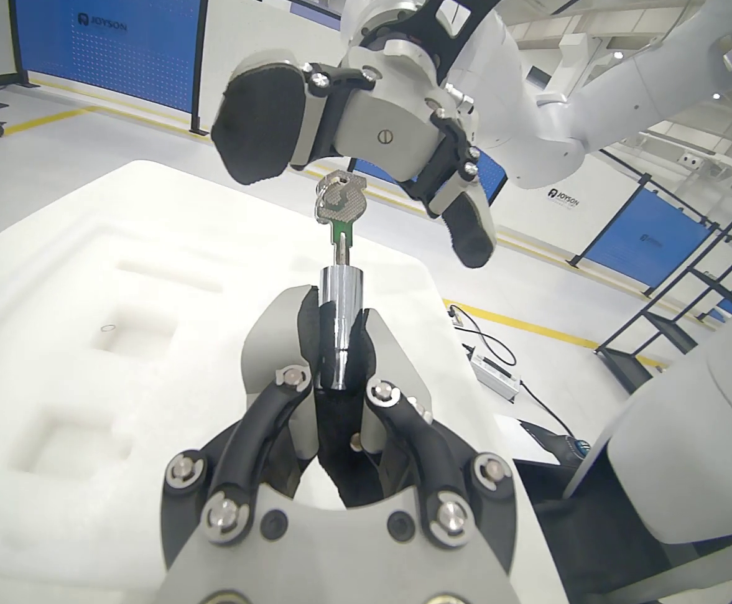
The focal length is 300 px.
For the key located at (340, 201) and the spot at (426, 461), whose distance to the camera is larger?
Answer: The key located at (340, 201)
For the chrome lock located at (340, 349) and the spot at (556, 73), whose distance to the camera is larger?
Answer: The spot at (556, 73)
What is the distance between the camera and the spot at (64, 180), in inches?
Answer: 51.7 in
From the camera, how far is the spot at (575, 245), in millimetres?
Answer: 3506 mm
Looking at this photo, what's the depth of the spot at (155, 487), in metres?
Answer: 0.146 m
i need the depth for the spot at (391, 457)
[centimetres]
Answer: 8.0 cm
